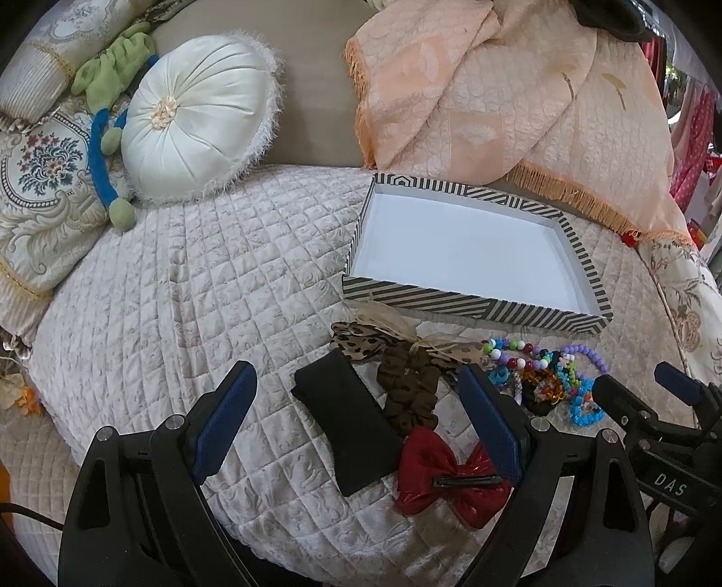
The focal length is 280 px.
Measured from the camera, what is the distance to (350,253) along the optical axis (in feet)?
0.935

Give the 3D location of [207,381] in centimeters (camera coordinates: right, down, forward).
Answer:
(-13.7, 7.8, 22.0)

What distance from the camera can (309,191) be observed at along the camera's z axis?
44.1 cm

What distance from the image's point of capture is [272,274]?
0.315m

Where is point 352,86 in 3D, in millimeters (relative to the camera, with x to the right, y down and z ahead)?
(-10, -397, 420)

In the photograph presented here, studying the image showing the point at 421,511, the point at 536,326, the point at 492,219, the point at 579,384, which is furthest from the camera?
the point at 492,219

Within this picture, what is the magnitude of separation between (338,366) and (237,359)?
10.4cm

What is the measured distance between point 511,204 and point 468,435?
0.359m

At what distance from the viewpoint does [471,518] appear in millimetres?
139

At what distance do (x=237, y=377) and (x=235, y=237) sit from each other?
31.6 cm

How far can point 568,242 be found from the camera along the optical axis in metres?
0.341

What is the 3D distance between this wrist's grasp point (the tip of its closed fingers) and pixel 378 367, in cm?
9.9

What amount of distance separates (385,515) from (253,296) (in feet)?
0.818

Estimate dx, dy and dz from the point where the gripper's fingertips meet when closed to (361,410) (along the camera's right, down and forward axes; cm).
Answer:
(0.3, 4.4, 5.1)

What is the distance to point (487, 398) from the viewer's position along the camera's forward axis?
3.33 inches

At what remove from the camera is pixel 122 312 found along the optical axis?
0.886 feet

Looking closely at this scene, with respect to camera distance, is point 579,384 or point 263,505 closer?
point 263,505

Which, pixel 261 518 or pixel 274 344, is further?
pixel 274 344

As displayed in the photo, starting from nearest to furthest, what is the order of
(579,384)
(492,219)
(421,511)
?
1. (421,511)
2. (579,384)
3. (492,219)

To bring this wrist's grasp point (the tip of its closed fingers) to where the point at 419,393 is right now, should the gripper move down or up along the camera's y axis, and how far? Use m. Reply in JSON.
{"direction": "down", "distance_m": 0.037}

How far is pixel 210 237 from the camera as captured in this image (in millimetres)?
362

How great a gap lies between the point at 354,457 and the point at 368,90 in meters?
0.507

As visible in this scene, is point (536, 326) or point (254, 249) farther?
point (254, 249)

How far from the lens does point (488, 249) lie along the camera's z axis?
34.3 centimetres

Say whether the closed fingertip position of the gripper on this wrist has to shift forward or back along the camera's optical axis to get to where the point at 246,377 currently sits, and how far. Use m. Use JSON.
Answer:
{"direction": "back", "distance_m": 0.031}

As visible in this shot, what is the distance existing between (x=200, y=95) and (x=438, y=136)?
1.433 feet

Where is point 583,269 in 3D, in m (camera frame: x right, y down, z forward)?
(0.323, -0.038, 0.299)
